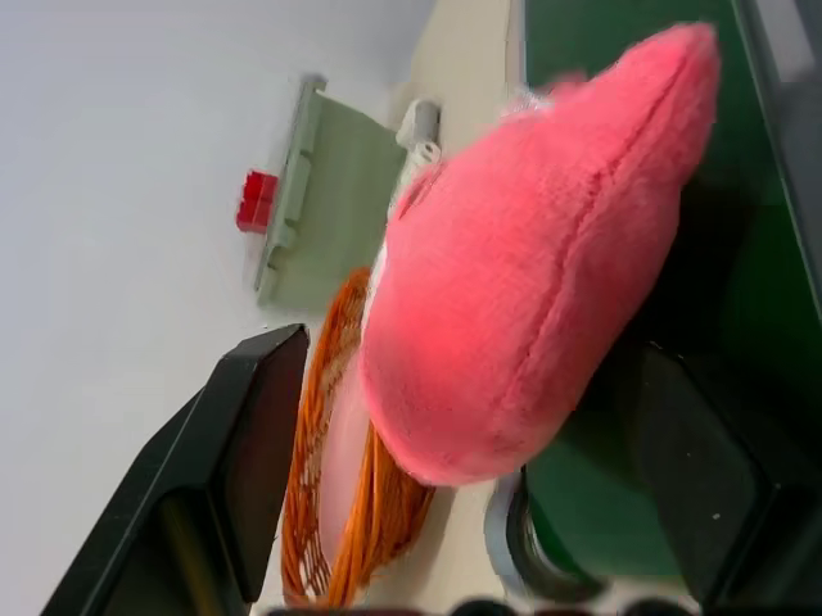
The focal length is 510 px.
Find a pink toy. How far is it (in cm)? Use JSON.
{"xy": [529, 244], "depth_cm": 7.9}
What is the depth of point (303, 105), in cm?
56.6
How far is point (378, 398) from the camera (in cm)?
10.7
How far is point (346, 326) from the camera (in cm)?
48.3
